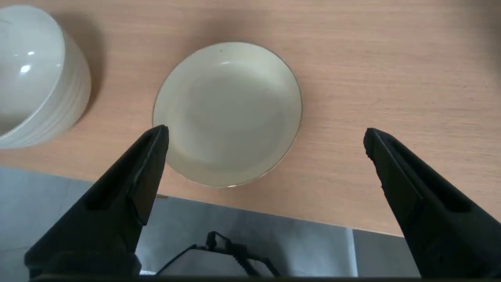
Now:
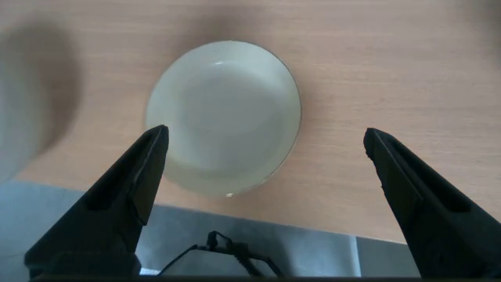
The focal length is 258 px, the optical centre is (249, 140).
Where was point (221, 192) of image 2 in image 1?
[223, 184]
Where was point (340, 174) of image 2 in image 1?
[338, 169]
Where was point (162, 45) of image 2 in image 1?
[171, 45]
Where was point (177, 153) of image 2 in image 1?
[182, 146]
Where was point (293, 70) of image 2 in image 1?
[294, 71]
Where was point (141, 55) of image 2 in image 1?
[151, 54]
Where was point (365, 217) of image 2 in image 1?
[360, 210]
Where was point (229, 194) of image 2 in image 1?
[231, 186]
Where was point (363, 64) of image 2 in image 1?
[362, 66]
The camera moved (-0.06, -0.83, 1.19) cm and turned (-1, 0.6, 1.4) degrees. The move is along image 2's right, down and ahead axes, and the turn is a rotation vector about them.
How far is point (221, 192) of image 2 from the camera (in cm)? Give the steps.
Match in image 1: (223, 184)
Lens distortion: small
With the camera's turn undone = (223, 184) rotated by (1, -0.6, -1.4) degrees = (221, 180)
Parallax in y = 180 - 192 = -12 px
Pixels from centre = 180 - 140 = 40 px
Depth = (focal length * move down - pixels from centre * move ahead) / parallax = (258 * (-0.83) - 40 * 1.19) / (-12) = (-214.14 - 47.6) / (-12) = -261.74 / (-12) = 21.8 cm
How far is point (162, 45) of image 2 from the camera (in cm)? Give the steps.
Match in image 1: (171, 45)
Lens distortion: small
With the camera's turn undone = (171, 45) rotated by (1, -0.6, -1.4) degrees = (165, 42)
Parallax in x = 165 - 162 = 3 px, too small to triangulate
Depth ~ 27.8 cm
